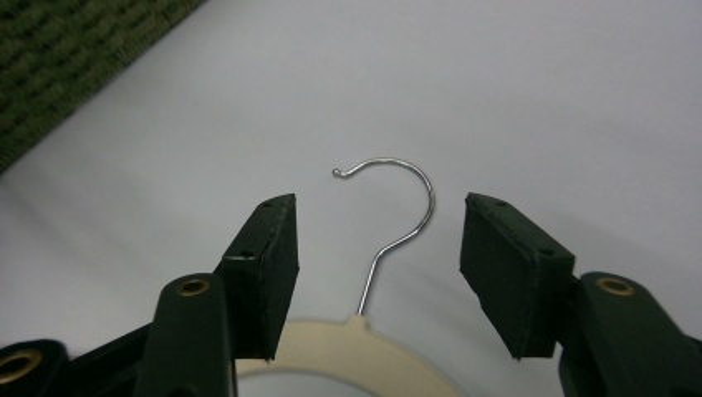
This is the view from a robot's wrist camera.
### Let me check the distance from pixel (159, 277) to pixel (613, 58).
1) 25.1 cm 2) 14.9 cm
1)

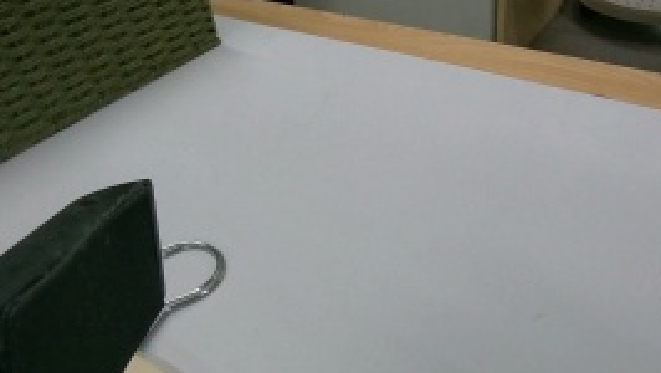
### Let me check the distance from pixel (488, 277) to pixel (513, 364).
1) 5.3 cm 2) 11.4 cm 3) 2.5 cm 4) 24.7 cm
1)

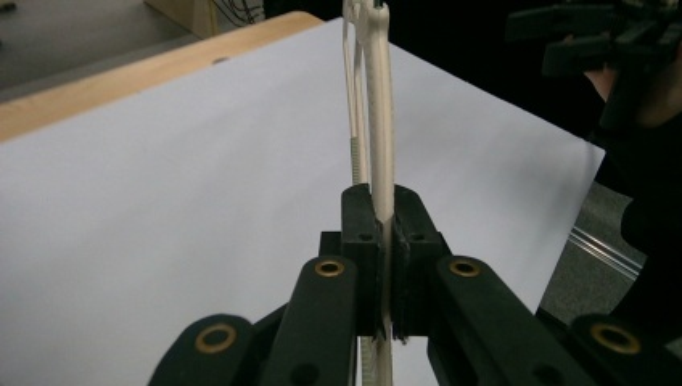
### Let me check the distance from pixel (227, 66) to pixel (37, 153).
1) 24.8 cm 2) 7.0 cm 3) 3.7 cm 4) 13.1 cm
1)

